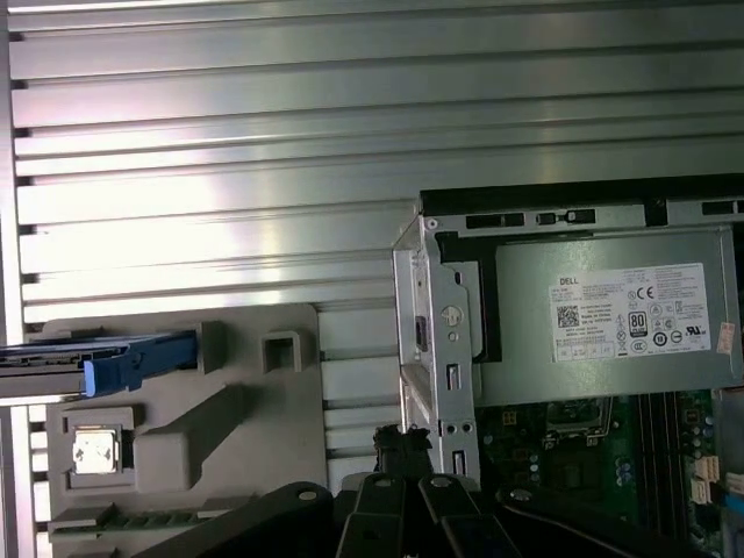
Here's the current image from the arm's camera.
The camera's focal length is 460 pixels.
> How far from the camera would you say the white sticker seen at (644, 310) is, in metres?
It's about 0.219 metres away.
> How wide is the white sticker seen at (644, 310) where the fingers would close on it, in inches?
Around 1.6 inches, I'd say.
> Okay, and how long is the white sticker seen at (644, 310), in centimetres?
Maybe 7.7 centimetres.
